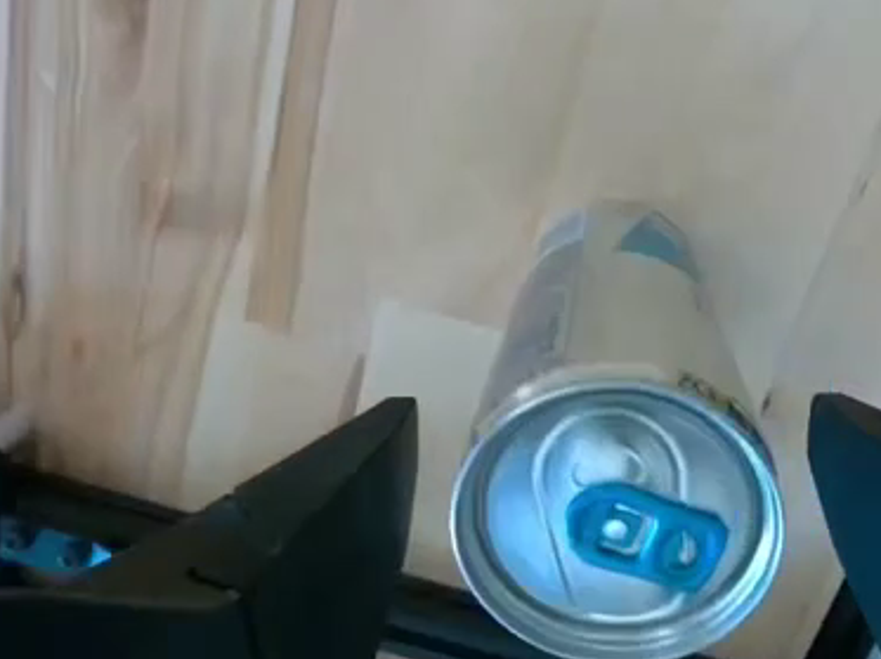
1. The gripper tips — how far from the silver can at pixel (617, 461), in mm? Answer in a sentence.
The gap from the gripper tips to the silver can at pixel (617, 461) is around 6 mm.
